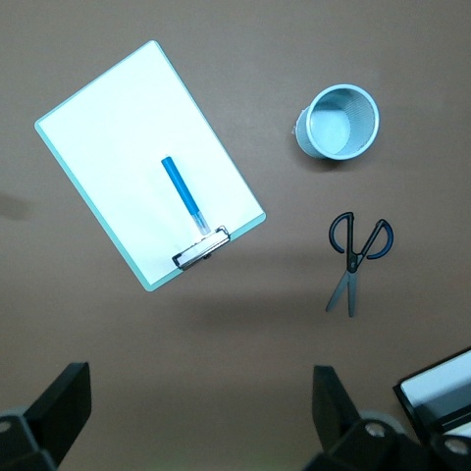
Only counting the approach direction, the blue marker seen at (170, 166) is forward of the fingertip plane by 407 millimeters.
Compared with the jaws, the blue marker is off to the left.
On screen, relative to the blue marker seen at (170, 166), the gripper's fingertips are lower.
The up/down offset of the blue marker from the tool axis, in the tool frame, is 117 millimeters up.
